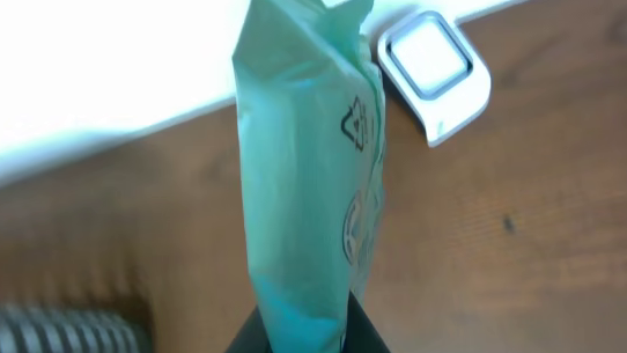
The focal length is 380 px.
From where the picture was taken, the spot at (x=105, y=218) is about 0.517m away.
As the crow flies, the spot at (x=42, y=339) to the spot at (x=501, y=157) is 0.488m.
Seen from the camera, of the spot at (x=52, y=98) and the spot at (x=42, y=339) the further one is the spot at (x=52, y=98).
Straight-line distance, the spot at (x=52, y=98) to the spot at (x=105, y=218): 0.171m.
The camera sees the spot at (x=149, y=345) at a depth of 0.442m.
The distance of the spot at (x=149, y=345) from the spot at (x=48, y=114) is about 0.321m.
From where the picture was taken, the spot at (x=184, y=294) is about 0.464m away.
